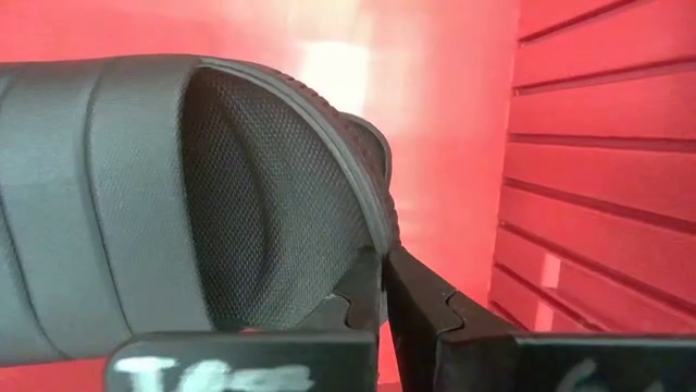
quick q: the spot at pixel column 665, row 139 under 30 cm from the cam?

Yes

how far away is the spot at pixel column 327, row 164 from the camera in this shot
Reply in plain English.

Measured from the camera, the spot at pixel column 327, row 164 is 11.2 cm away.

How much distance separates the camera from the spot at pixel column 612, row 370? Reply in plain English.

In camera coordinates, the spot at pixel column 612, row 370 has a depth of 3.6 cm.

What distance is there between the spot at pixel column 665, row 139 and the spot at pixel column 327, row 164? Reply in plain English.

Straight-line distance, the spot at pixel column 665, row 139 to the spot at pixel column 327, row 164: 15.5 cm.

Which sits further from the lens, the spot at pixel column 196, row 49 or the spot at pixel column 111, row 253? Reply in plain English.

Of the spot at pixel column 111, row 253 and the spot at pixel column 196, row 49, the one sitting further away is the spot at pixel column 196, row 49.

Determine whether the spot at pixel column 646, row 235 is positioned farther from the camera than the spot at pixel column 560, row 48.

No

